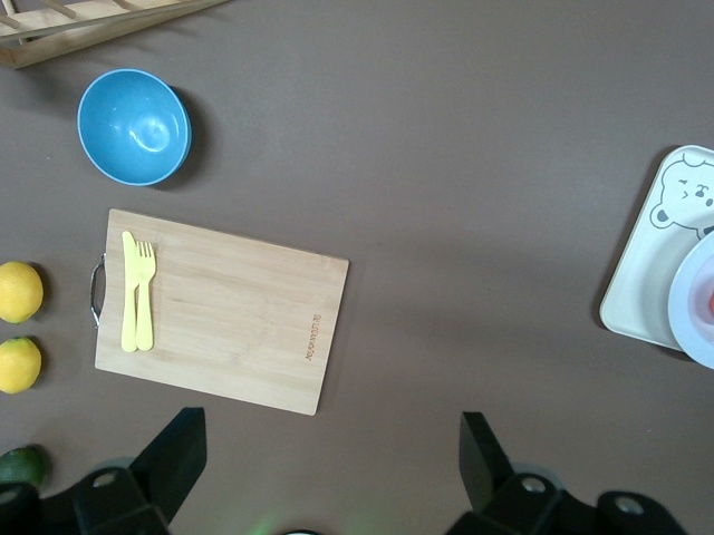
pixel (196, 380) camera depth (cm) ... 63.0
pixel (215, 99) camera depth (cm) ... 56.0
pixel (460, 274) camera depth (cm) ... 60.5
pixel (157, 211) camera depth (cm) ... 59.0
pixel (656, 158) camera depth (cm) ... 56.9
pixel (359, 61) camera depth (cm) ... 54.7
